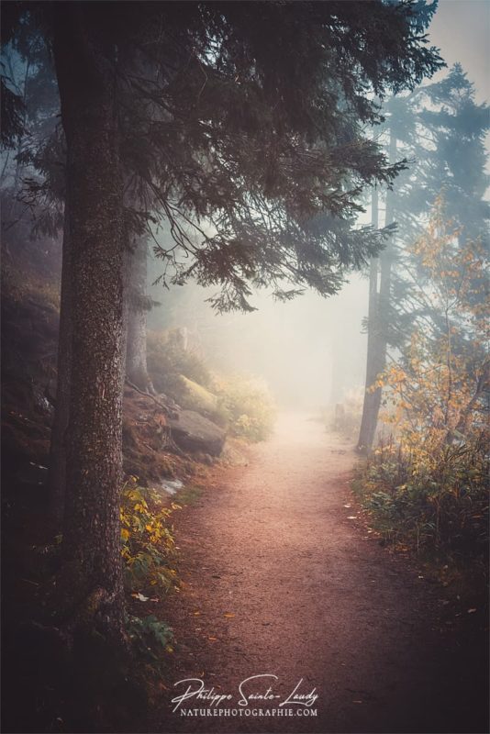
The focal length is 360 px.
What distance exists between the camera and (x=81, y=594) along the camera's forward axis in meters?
3.54

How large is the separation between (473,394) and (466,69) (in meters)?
16.1

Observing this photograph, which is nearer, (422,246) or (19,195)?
(422,246)

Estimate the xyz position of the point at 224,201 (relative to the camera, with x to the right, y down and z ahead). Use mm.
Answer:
(-343, -2755, 5914)

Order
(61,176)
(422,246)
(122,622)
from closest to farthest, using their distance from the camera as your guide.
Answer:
(122,622) → (61,176) → (422,246)

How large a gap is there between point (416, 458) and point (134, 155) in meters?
8.29

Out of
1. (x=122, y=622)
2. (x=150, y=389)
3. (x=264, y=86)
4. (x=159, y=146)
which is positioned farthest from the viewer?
(x=150, y=389)

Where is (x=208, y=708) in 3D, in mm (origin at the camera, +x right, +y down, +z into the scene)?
(-339, 3194, 3322)

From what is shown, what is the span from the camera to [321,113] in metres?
4.86

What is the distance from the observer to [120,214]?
396cm

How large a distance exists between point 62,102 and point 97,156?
704 millimetres

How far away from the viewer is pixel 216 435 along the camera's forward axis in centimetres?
1235

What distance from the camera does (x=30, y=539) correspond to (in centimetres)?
450

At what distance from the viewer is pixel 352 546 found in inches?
261

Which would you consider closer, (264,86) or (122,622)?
(122,622)

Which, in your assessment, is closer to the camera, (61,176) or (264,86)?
(264,86)

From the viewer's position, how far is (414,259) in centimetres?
1627

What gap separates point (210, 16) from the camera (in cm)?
438

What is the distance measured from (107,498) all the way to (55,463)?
2.25m

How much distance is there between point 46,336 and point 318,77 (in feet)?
31.6

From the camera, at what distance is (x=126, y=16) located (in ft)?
13.7

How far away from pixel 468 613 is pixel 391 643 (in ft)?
3.64

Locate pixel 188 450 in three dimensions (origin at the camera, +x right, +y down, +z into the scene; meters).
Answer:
(-1.80, 2.68, 11.36)
